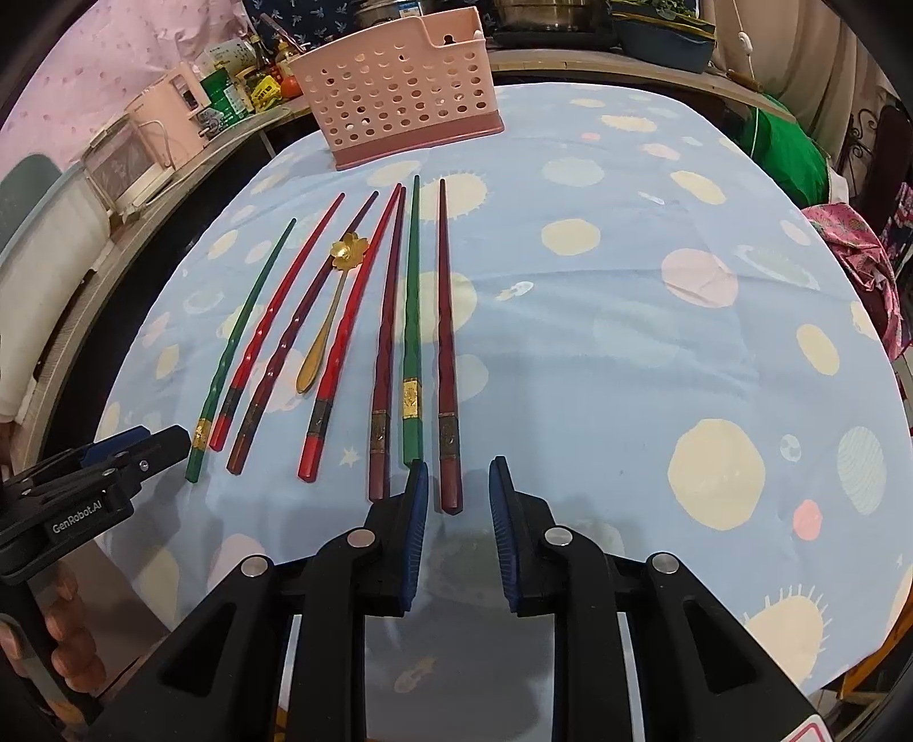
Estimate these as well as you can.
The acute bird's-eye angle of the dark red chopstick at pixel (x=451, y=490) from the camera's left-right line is 89°.
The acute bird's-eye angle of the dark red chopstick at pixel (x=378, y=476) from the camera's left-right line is 89°.
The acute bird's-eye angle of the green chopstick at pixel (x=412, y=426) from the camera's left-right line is 89°.
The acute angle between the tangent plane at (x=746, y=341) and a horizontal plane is 0°.
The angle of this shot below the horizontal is 56°.
